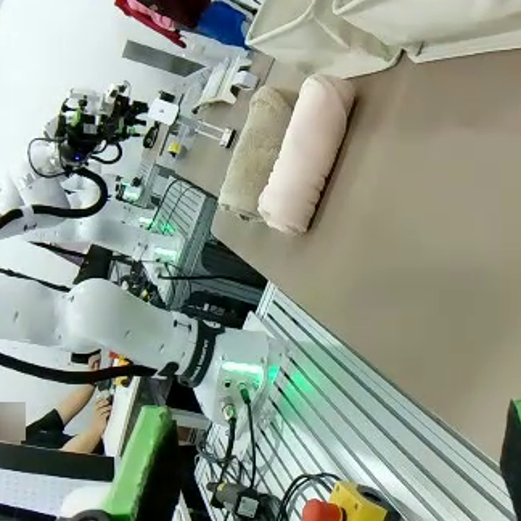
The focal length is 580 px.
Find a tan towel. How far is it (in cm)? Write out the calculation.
Location: (261, 135)
Endpoints: (236, 213), (275, 91)
Apparent span = sqrt((275 - 236)^2 + (213 - 91)^2) = 128 px
Real span ≈ 20.1 cm
Depth = focal length * real span / apparent span = 580 * 20.1 / 128 = 91.1 cm
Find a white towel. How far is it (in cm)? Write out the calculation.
Location: (315, 134)
Endpoints: (278, 228), (335, 78)
Apparent span = sqrt((335 - 278)^2 + (228 - 78)^2) = 160 px
Real span ≈ 21.2 cm
Depth = focal length * real span / apparent span = 580 * 21.2 / 160 = 76.8 cm
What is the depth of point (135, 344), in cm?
97.1
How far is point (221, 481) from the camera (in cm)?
106.1
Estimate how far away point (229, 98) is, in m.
2.117
